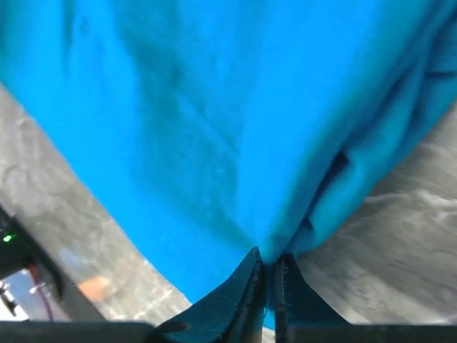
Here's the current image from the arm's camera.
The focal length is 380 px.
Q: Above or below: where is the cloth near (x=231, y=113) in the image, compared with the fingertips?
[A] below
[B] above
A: [B]
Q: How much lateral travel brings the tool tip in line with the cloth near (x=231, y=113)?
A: Left 0.6 in.
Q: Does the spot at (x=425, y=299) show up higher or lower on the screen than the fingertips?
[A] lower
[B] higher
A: [A]
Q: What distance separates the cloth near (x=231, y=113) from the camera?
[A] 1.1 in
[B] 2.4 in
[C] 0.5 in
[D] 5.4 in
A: [D]
